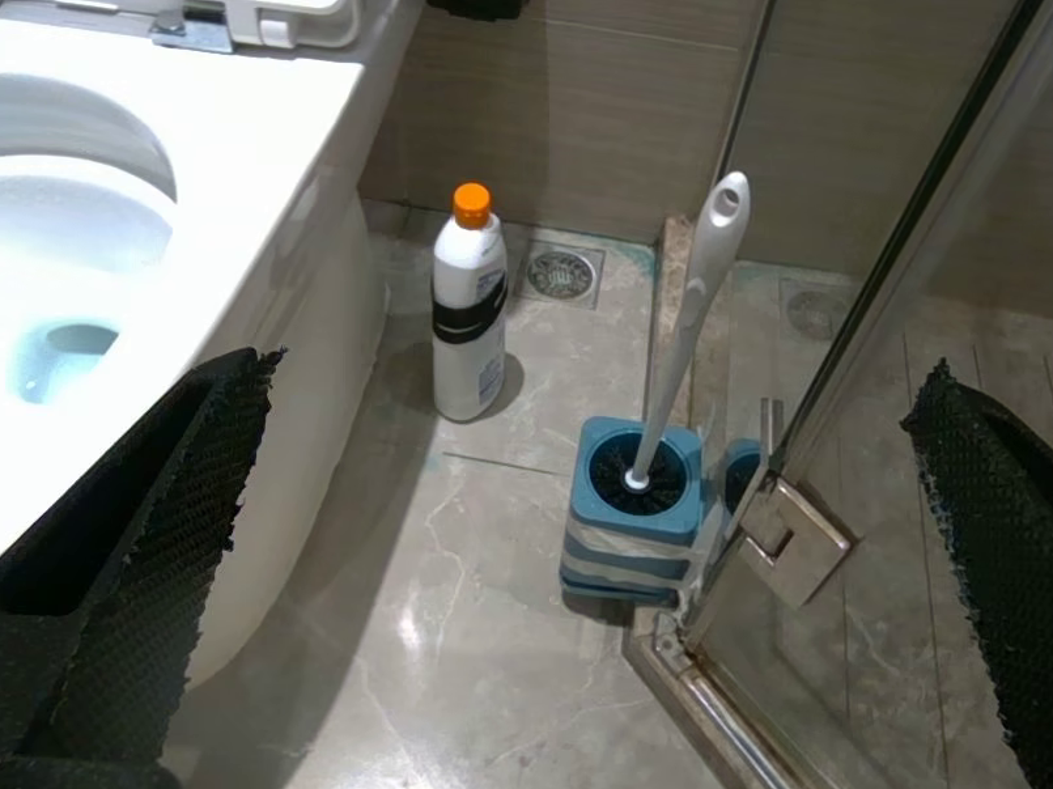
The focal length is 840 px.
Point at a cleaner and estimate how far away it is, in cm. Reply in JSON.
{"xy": [470, 251], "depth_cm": 72.1}
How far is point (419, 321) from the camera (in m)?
0.982
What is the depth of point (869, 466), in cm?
41.0
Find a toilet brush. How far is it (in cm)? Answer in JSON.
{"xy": [638, 487], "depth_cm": 66.7}
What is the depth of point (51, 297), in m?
0.631
